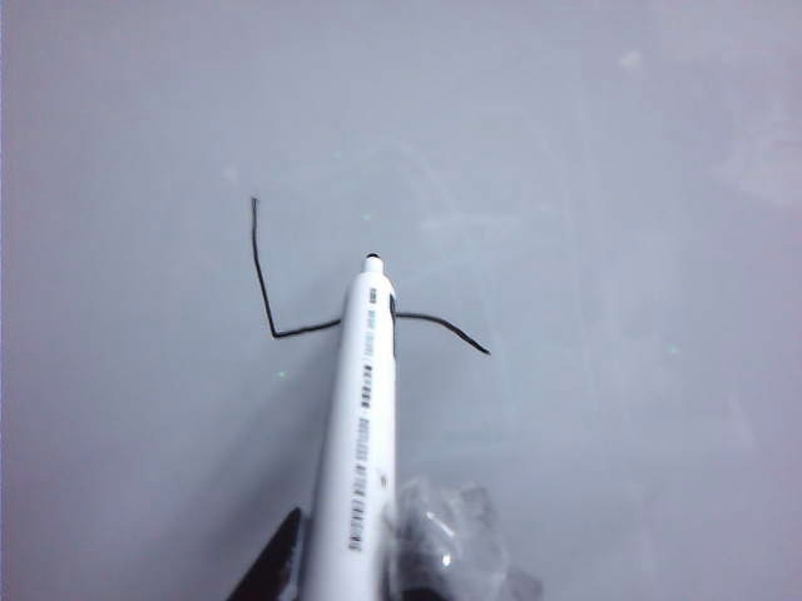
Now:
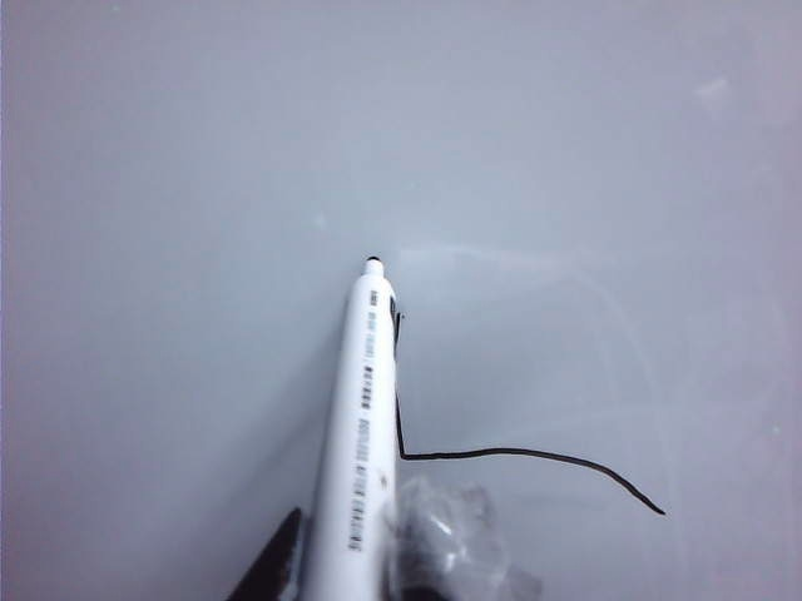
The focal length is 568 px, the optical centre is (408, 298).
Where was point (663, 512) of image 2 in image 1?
[487, 351]
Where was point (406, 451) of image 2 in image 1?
[274, 329]
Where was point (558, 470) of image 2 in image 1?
[402, 327]
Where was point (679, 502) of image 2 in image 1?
[500, 342]
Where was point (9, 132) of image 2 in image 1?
out of view
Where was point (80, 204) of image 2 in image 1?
out of view
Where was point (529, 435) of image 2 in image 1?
hidden
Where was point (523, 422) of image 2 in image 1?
hidden
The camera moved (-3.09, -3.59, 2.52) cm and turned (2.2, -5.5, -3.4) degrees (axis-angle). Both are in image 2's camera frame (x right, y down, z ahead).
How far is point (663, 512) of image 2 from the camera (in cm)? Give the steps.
Same point in image 1: (487, 351)
Lens distortion: small
Corrected for the turn = (487, 351) rotated by (-2.2, 5.5, 3.4) degrees = (540, 381)
Parallax in y = 381 − 512 = -131 px
Pixels from centre = 381 − 298 = 83 px
Depth = (focal length × move down − pixels from centre × move ahead) ÷ parallax = (568 × (-3.59) − 83 × 2.52) ÷ (-131) = (-2039.12 − 209.16) ÷ (-131) = -2248.28 ÷ (-131) = 17.2 cm
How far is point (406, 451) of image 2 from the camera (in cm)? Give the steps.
Same point in image 1: (274, 329)
Lens distortion: small
Corrected for the turn = (274, 329) rotated by (-2.2, 5.5, 3.4) degrees = (328, 344)
Parallax in y = 344 − 451 = -107 px
Pixels from centre = 344 − 298 = 46 px
Depth = (focal length × move down − pixels from centre × move ahead) ÷ parallax = (568 × (-3.59) − 46 × 2.52) ÷ (-107) = (-2039.12 − 115.92) ÷ (-107) = -2155.04 ÷ (-107) = 20.1 cm
